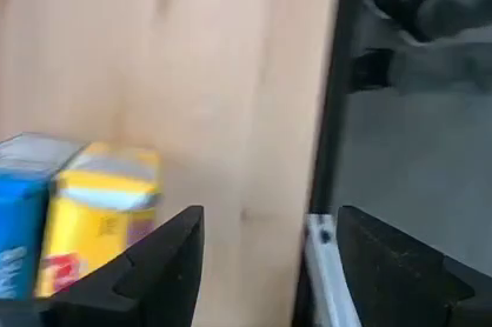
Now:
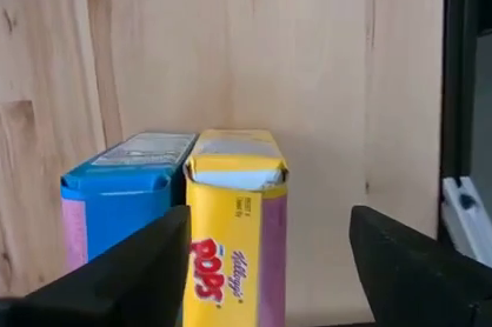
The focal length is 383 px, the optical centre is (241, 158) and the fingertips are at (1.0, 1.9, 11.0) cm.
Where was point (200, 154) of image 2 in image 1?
[76, 169]
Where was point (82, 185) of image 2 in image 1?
out of view
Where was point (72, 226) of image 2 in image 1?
out of view
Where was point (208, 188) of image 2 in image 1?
[76, 205]
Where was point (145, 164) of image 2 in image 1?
[14, 172]
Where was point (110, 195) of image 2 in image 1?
out of view
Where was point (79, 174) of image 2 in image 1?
out of view
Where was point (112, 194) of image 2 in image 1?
out of view
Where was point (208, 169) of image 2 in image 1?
[80, 186]
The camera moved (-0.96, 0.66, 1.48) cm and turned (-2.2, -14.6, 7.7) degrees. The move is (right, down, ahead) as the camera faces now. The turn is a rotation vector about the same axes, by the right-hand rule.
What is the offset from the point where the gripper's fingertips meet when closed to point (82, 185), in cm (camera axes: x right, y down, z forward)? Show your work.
Match in image 1: out of view, so can't triangulate
Estimated depth ≈ 14.0 cm
Right of the camera = (x - centre x) × depth / focal length = (82 - 241) × 14.0 / 383 = -5.8 cm
Down from the camera = (y - centre y) × depth / focal length = (185 - 158) × 14.0 / 383 = 1.0 cm
From the fingertips = (right, down, depth) - fingertips = (-5.8, 1.0, 14.0) - (1.0, 1.9, 11.0) = (-6.8, -0.9, 3.0) cm
Between the fingers? no
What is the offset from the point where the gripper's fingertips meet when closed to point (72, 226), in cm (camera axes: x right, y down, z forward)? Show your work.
Match in image 1: out of view, so can't triangulate
Estimated depth ≈ 14.1 cm
Right of the camera = (x - centre x) × depth / focal length = (72 - 241) × 14.1 / 383 = -6.2 cm
Down from the camera = (y - centre y) × depth / focal length = (226 - 158) × 14.1 / 383 = 2.5 cm
From the fingertips = (right, down, depth) - fingertips = (-6.2, 2.5, 14.1) - (1.0, 1.9, 11.0) = (-7.2, 0.6, 3.1) cm
Between the fingers? no
